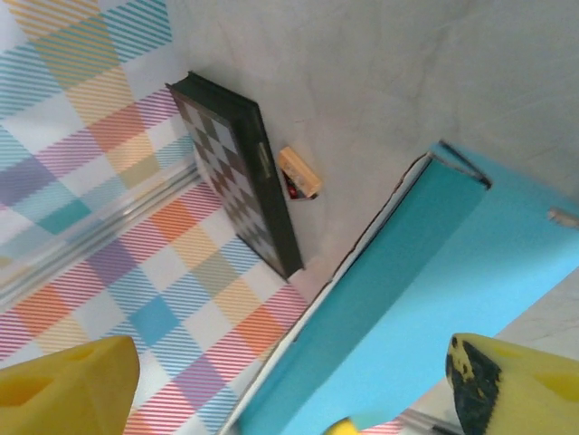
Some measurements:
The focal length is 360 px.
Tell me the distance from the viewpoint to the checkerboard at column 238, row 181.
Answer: 53.3 cm
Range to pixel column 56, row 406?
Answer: 6.3 cm
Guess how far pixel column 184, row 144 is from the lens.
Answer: 81.4 cm
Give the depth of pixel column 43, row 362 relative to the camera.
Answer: 7.5 cm
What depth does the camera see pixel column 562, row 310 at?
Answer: 25.1 cm
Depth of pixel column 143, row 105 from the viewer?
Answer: 61.4 cm
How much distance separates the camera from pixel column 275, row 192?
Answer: 52.2 cm
